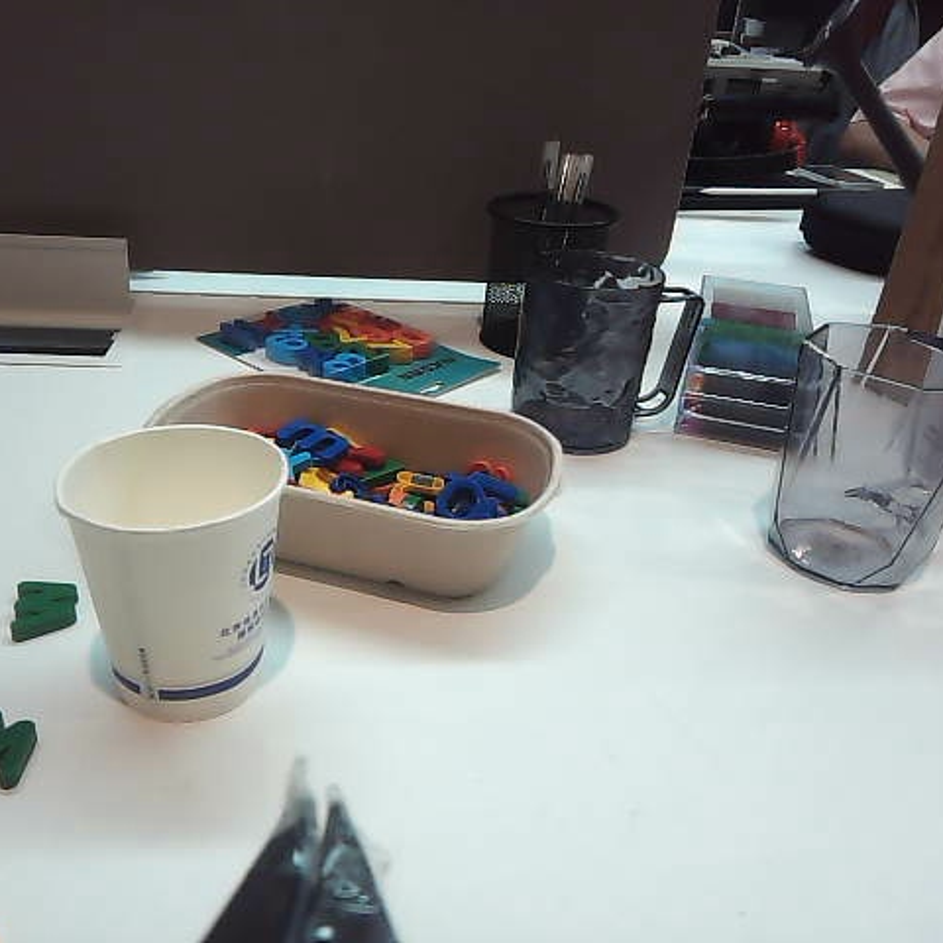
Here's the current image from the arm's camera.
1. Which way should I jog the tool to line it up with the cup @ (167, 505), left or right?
Left.
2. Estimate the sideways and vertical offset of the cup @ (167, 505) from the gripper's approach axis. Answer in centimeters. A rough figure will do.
8 cm left; 10 cm down.
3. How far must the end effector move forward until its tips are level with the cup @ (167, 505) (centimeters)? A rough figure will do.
21 cm.
